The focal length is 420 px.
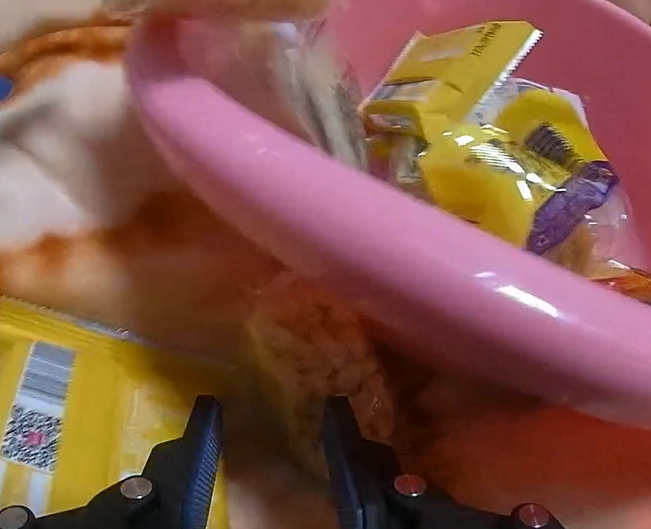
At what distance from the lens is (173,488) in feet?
0.242

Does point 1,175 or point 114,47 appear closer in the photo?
point 1,175

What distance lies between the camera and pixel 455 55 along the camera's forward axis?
17.4 centimetres

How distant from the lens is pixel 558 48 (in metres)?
0.217

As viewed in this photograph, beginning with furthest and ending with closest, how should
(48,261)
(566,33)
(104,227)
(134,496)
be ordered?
1. (566,33)
2. (104,227)
3. (48,261)
4. (134,496)

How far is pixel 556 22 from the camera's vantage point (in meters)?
0.210

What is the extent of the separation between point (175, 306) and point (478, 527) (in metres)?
0.121

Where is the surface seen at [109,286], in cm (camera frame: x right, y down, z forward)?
(-7.5, 0.6, 13.2)

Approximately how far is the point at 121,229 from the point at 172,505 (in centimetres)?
11.0

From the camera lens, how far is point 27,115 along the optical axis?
13.4 centimetres

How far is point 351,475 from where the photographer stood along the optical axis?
0.082 meters

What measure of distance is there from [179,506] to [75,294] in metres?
0.089

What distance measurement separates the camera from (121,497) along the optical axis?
65 mm

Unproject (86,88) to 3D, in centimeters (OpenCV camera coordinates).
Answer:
(-10.0, -8.1, 14.9)

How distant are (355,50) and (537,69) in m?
0.122

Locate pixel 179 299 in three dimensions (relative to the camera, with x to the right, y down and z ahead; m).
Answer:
(-0.053, 0.012, 0.145)

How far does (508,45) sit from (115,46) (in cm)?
17.8

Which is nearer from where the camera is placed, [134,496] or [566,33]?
[134,496]

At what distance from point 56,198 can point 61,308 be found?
0.046 metres

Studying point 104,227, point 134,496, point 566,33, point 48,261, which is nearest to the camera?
point 134,496

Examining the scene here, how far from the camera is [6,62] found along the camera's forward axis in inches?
5.74

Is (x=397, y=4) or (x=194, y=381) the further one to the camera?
(x=397, y=4)

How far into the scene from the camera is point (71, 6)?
156 millimetres
